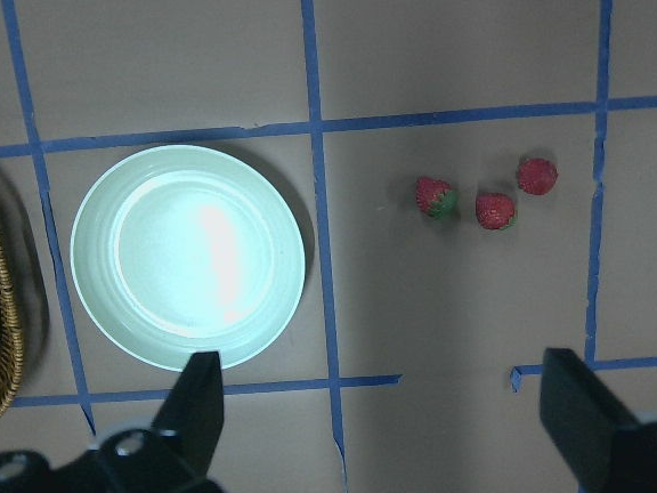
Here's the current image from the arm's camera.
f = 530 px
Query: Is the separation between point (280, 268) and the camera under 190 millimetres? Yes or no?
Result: no
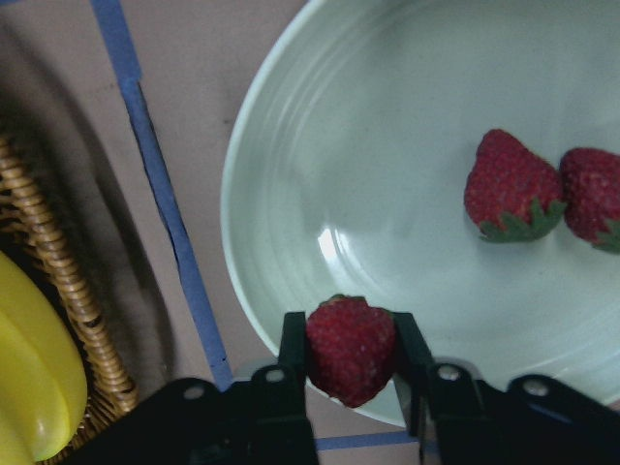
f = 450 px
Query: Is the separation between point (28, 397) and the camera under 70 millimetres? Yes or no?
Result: no
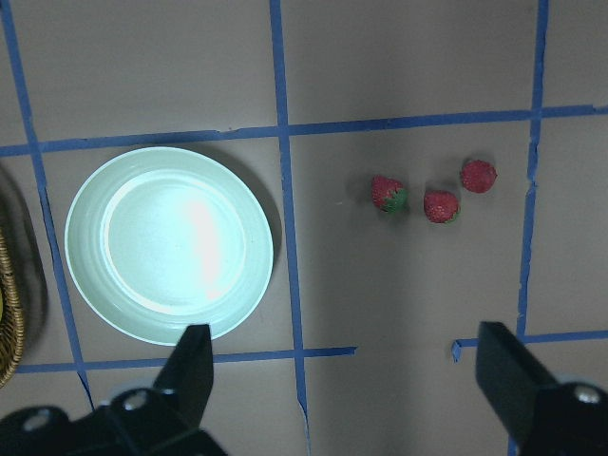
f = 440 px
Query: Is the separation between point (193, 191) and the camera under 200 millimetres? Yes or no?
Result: no
